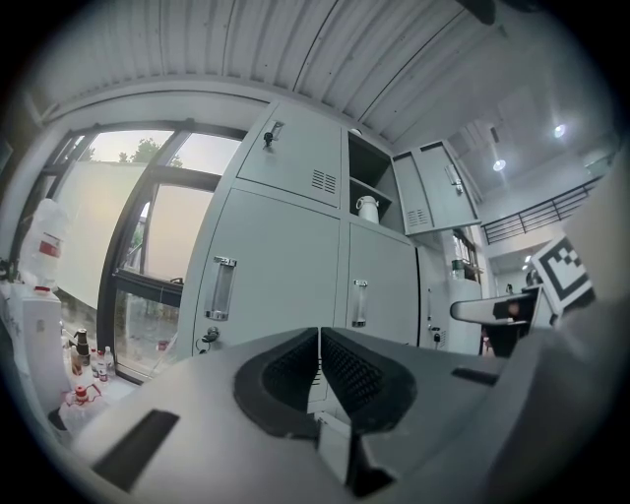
farther item, the surface at (214,201) vs the surface at (359,253): the surface at (359,253)
camera range to the surface at (244,287): 9.6 inches
3D dist the surface at (215,158) to the surface at (244,287): 54.0 inches
the surface at (215,158) depth (from camera): 39.4 inches
sensor-to-surface at (189,313) distance: 7.7 inches
the surface at (371,127) distance from the surface at (431,204): 59.4 inches
nearer of the surface at (431,204) and the surface at (371,127): the surface at (431,204)
